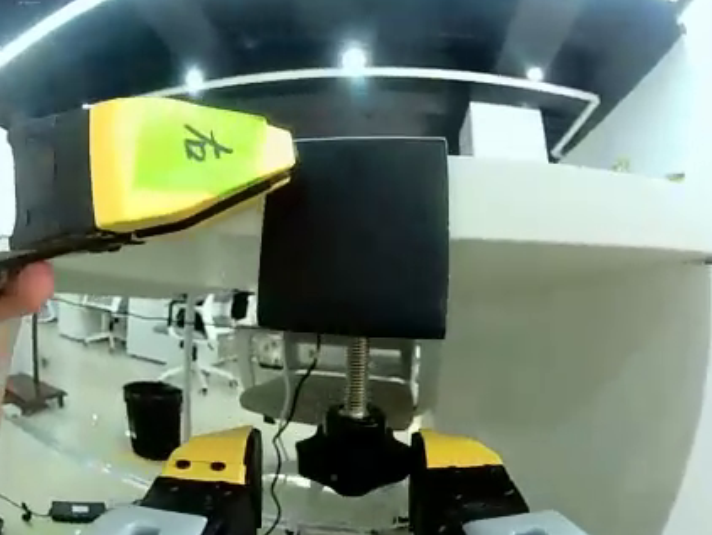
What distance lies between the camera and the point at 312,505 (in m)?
0.940

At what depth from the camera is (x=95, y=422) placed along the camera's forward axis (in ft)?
4.000

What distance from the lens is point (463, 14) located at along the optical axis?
2.252m

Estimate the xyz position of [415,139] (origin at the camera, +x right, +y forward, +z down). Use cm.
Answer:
(1.6, 8.9, -3.4)

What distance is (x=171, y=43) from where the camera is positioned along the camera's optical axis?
2.495 metres

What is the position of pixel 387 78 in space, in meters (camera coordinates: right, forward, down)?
(0.311, 3.025, -1.781)

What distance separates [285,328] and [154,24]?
3.486m

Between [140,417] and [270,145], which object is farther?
[140,417]

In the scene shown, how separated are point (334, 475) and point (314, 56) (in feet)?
11.332

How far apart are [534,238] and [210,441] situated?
107mm

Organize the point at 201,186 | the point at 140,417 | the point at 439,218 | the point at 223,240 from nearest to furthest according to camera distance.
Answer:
the point at 201,186 → the point at 439,218 → the point at 223,240 → the point at 140,417

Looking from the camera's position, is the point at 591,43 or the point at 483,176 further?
the point at 591,43

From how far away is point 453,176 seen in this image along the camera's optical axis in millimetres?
89

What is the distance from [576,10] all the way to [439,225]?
3.216 meters

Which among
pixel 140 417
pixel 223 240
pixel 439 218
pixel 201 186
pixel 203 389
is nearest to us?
pixel 201 186

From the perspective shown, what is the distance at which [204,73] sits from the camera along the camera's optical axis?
2.998m

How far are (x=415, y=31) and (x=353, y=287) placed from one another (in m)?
3.188

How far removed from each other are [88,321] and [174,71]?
2.553m

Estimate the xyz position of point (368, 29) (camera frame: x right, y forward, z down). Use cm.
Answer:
(12.9, 252.8, -200.7)

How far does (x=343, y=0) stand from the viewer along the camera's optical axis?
2.222 meters

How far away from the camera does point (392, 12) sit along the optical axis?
232.7 centimetres

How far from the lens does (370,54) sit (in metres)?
2.838

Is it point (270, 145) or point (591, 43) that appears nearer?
point (270, 145)
